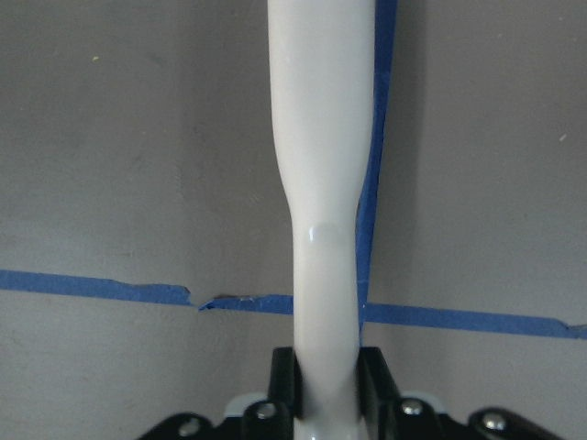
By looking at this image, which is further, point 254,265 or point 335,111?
point 254,265

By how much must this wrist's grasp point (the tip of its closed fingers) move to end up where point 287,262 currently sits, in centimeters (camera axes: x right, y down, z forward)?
(-1.6, -3.7, 5.1)

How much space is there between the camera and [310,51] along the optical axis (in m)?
0.156

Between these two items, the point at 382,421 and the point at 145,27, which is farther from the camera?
the point at 145,27

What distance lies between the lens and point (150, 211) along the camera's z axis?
0.209m

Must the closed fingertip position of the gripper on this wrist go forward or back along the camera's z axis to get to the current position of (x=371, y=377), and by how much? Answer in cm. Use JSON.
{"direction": "back", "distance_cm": 2.4}

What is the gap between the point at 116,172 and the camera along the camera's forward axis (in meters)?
0.207

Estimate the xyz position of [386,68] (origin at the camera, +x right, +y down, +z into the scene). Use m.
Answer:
(0.044, -0.073, 0.202)

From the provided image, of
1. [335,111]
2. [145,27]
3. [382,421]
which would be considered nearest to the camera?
[382,421]

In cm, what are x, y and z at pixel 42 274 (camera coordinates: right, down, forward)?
(-12.5, 2.6, 21.1)

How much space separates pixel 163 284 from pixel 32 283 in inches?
2.58

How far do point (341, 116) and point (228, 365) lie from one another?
13.6cm

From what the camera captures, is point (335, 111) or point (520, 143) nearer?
point (335, 111)

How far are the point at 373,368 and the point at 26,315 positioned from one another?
0.177 meters

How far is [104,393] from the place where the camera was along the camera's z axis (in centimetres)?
21.7

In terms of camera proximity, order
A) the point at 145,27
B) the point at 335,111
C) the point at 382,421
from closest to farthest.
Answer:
the point at 382,421 < the point at 335,111 < the point at 145,27

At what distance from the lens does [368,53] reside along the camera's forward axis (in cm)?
16.3

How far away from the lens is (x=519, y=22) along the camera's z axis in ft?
0.660

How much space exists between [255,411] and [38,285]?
0.155 metres

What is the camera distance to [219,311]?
0.699 feet

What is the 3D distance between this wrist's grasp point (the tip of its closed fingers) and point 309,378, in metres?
0.013

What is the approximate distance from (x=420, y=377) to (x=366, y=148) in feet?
0.409

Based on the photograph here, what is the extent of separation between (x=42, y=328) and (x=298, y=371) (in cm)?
14.2

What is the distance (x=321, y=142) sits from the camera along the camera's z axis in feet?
0.516

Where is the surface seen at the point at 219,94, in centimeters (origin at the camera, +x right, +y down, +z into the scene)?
(-3.6, -6.1, 20.4)

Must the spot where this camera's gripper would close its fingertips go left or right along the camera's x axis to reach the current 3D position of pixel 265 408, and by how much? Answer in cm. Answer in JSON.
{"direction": "left", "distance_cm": 2.0}

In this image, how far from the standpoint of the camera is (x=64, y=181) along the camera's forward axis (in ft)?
0.680
